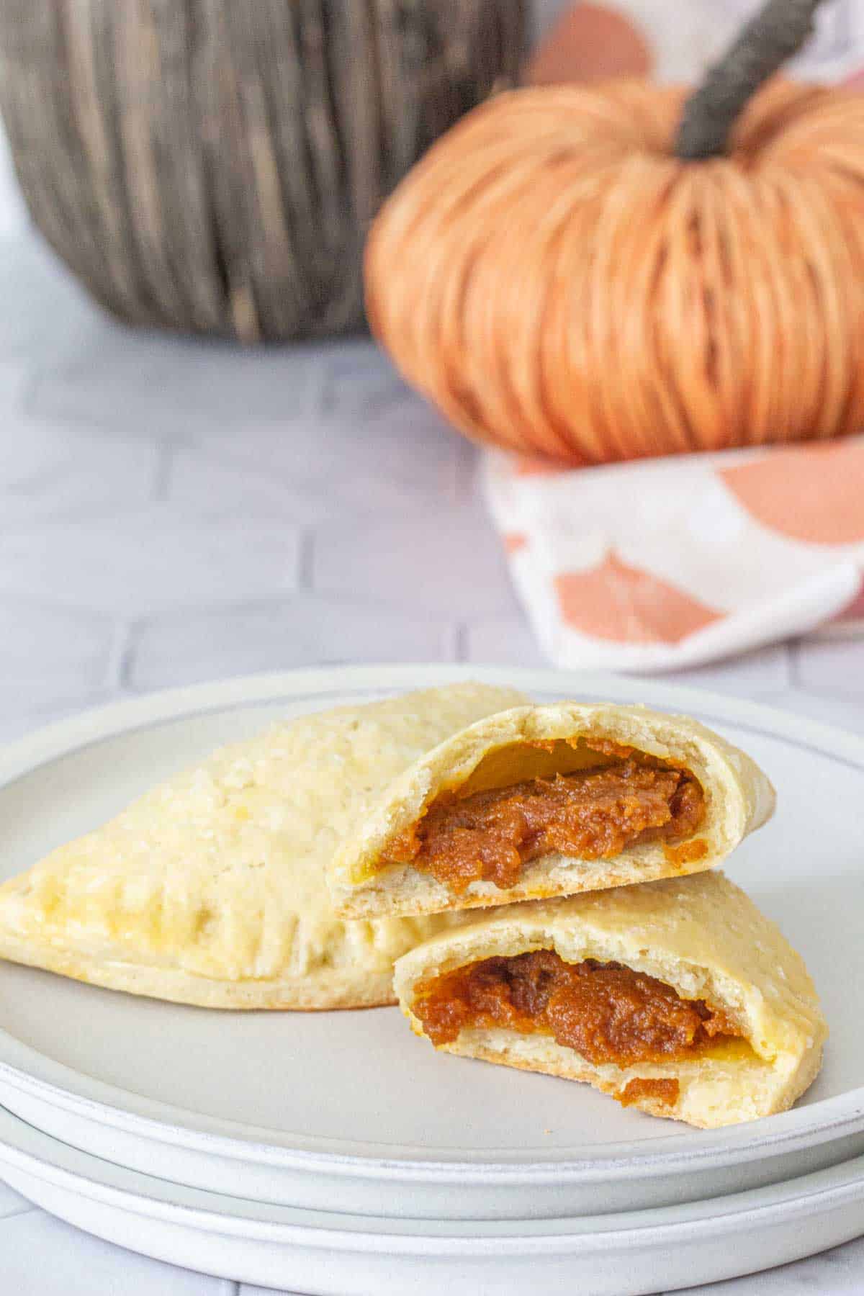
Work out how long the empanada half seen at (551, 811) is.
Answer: It's about 7.8 centimetres long.
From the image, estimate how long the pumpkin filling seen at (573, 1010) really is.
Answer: I'd guess 5.8 centimetres.
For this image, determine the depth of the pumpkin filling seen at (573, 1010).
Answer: Its depth is about 44.1 centimetres.
